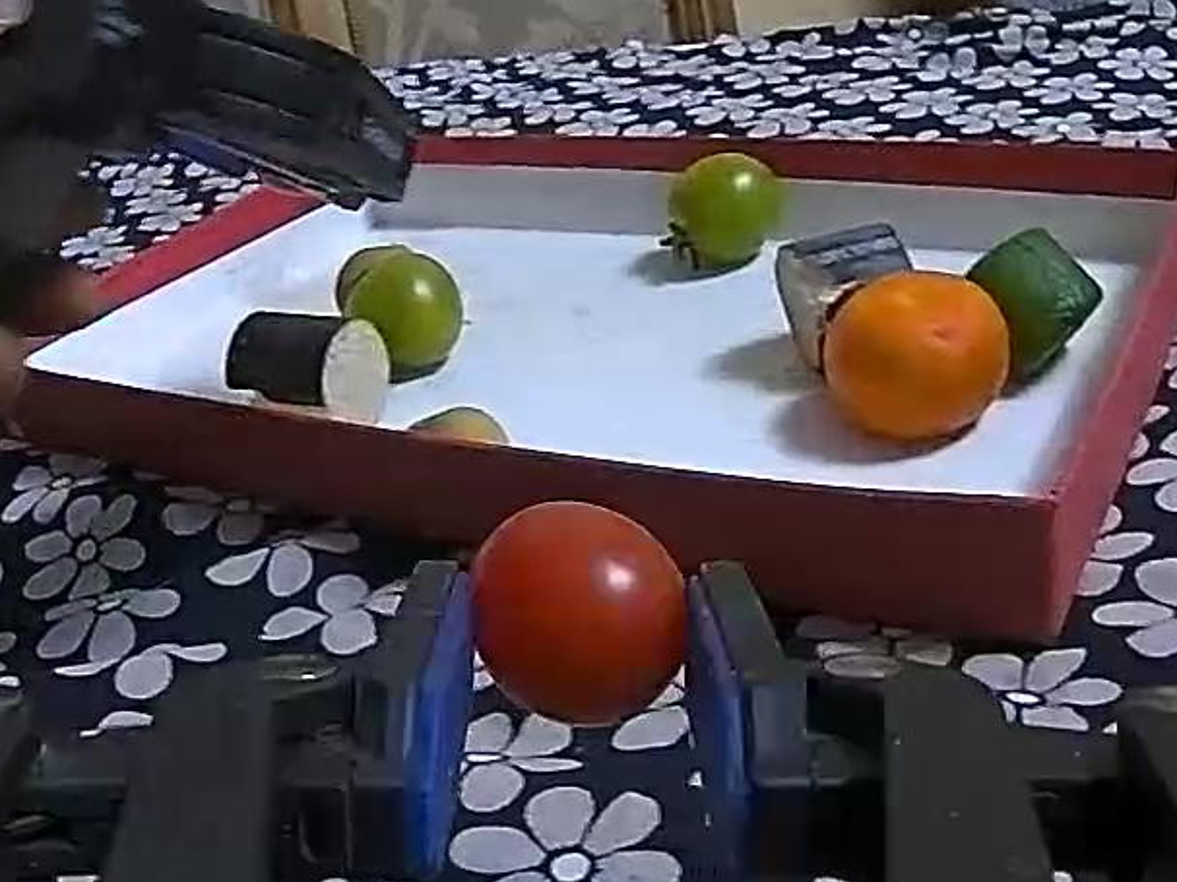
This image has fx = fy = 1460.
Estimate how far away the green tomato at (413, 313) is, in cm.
42.8
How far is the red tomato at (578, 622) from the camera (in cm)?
14.5
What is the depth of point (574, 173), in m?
0.510
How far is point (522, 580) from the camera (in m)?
0.135
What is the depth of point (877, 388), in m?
0.332
